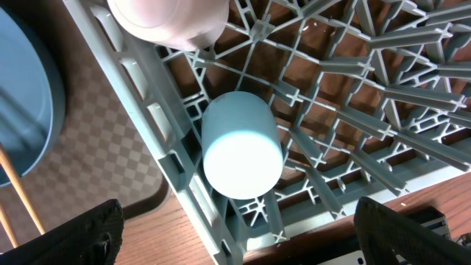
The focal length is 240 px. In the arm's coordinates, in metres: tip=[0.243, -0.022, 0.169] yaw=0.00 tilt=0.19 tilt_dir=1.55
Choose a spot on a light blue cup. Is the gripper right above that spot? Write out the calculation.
Light blue cup: at (243, 157)
Where the gripper would land: (233, 156)
Gap right in the image ~ 0.007 m
Gap up in the image ~ -0.001 m
Image right, in the arm's axes = (cos(yaw), sin(yaw)) = (cos(0.00), sin(0.00)) = (1.000, 0.000)
Image up, in the arm's axes = (-sin(yaw), cos(yaw)) = (0.000, 1.000)
Move = gap right * image right + gap up * image up = 0.007 * (1.000, 0.000) + (-0.001) * (0.000, 1.000) = (0.007, -0.001) m
New position = tip + move = (0.243, -0.022) + (0.007, -0.001) = (0.250, -0.023) m
Length of the move = sqrt(0.007**2 + (-0.001)**2) = 0.007 m
Lined up (within 0.02 m)? 0.007 < 0.02, so yes
